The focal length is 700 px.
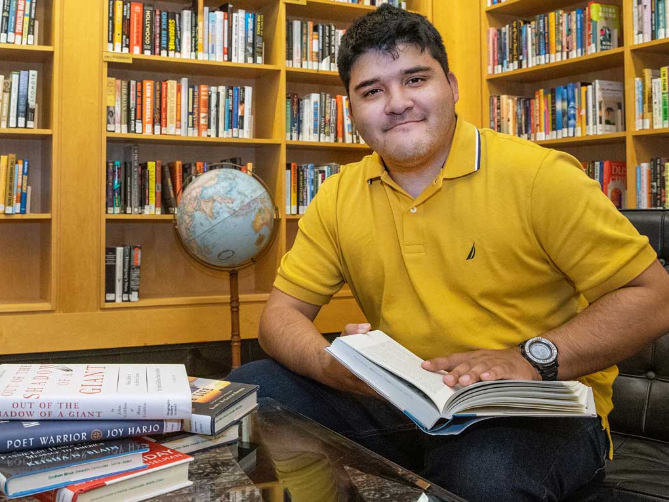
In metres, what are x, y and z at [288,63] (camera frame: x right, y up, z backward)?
(-0.25, 1.01, -3.80)

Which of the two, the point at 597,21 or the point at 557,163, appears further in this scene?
the point at 597,21

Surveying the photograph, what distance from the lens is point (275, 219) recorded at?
3.34m

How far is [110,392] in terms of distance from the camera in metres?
1.01

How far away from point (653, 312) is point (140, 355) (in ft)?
8.72

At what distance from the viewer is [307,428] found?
129cm

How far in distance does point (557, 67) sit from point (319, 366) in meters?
2.83

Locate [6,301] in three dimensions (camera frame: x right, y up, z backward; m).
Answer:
(-1.58, -0.24, -3.43)

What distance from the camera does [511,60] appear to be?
388cm

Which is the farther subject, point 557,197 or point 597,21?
point 597,21

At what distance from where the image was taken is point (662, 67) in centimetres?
318

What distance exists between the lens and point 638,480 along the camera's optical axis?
1.37 meters

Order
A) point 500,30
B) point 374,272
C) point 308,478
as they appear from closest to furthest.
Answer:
point 308,478 < point 374,272 < point 500,30

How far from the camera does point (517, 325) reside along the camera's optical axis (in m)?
1.46

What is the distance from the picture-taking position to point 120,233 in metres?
3.78

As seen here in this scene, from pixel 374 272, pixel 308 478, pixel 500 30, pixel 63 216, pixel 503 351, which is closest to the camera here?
pixel 308 478

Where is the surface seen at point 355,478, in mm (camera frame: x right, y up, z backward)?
(30, -326, -1007)

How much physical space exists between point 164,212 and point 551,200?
2.54m

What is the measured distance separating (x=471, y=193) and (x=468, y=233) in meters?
0.09

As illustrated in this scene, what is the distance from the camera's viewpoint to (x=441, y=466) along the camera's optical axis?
1.18 m

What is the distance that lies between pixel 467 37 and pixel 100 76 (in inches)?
79.9

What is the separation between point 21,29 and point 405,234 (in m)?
2.57

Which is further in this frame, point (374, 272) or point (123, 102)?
point (123, 102)
